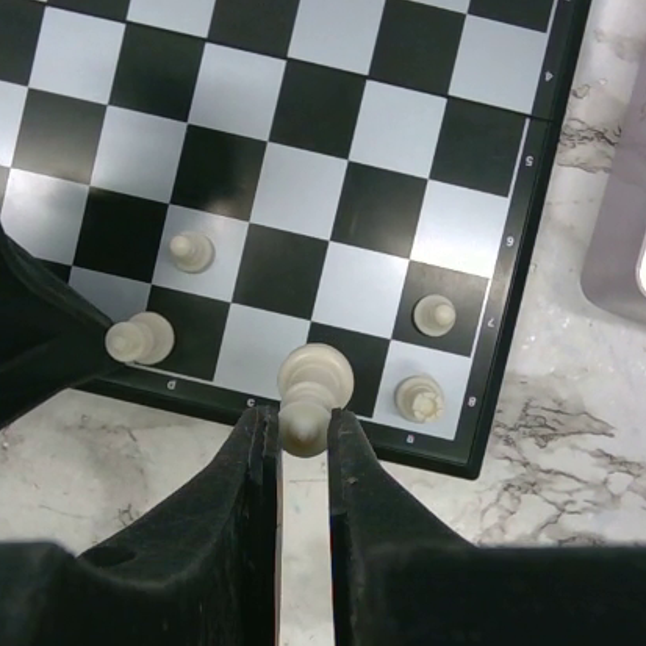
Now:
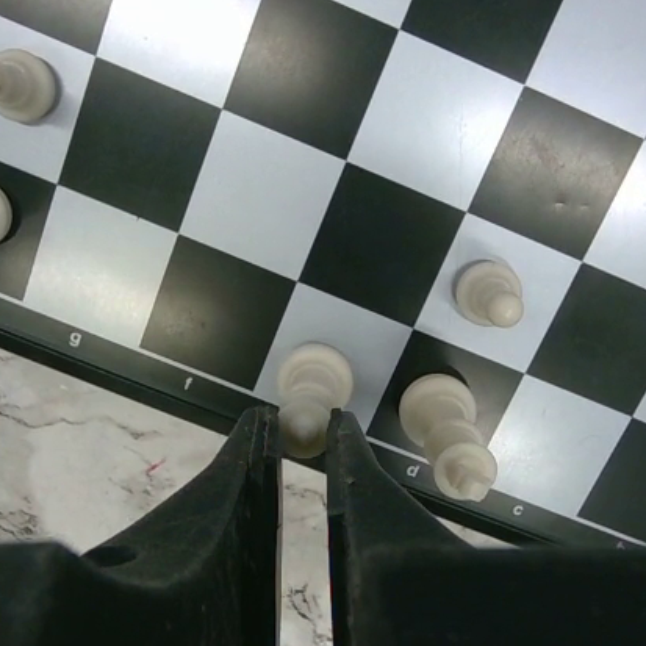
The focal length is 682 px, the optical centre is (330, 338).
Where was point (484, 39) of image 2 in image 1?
[158, 103]
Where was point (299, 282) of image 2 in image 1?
[74, 266]
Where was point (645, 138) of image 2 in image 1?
[268, 142]
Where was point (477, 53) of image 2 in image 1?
[156, 111]
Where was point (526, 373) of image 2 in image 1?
[232, 302]
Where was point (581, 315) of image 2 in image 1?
[258, 257]
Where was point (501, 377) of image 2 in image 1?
[216, 308]
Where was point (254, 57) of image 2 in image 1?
[26, 135]
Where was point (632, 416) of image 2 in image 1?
[311, 320]
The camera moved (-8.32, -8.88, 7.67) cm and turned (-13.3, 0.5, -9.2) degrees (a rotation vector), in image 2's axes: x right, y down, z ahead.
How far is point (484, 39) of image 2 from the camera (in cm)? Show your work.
In image 1: (158, 103)
Lens distortion: small
Corrected for the turn = (158, 103) rotated by (13.3, -0.5, 9.2) degrees = (189, -123)
Parallax in x = 189 - 484 = -295 px
Pixels from centre = 189 - 330 = -141 px
Depth = (focal length · move right - pixels from centre · move ahead) / parallax = (682 · (-8.32) - (-141) · 7.67) / (-295) = (-5674.24 - (-1081.47)) / (-295) = -4592.77 / (-295) = 15.6 cm
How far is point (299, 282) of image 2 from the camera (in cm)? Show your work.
In image 1: (74, 266)
Lens distortion: small
Corrected for the turn = (74, 266) rotated by (13.3, -0.5, 9.2) degrees = (80, 55)
Parallax in y = 55 - 282 = -227 px
Pixels from centre = 55 - 338 = -283 px
Depth = (focal length · move down - pixels from centre · move ahead) / parallax = (682 · (-8.88) - (-283) · 7.67) / (-227) = (-6056.16 - (-2170.61)) / (-227) = -3885.55 / (-227) = 17.1 cm
